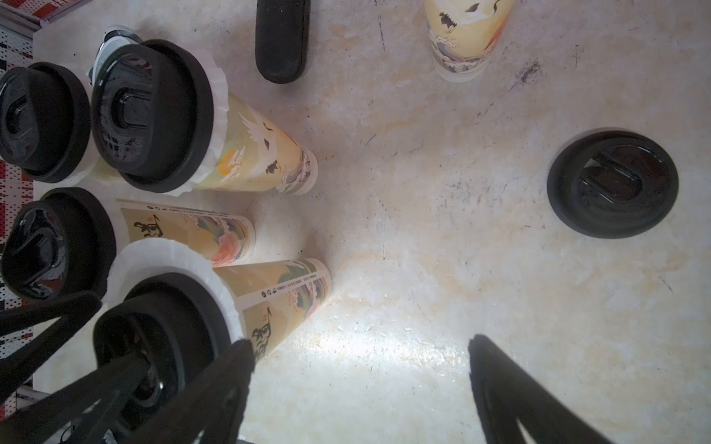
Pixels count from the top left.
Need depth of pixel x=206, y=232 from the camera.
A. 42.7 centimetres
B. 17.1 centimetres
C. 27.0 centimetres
C
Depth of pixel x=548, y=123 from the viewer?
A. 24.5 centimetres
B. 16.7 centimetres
A
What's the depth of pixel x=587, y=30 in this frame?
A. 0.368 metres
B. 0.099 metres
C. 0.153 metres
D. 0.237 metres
D
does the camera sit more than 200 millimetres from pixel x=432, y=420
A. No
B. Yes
B
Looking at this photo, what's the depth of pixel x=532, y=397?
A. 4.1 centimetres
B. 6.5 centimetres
B
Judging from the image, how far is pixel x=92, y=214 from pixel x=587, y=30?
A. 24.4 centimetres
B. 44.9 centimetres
B
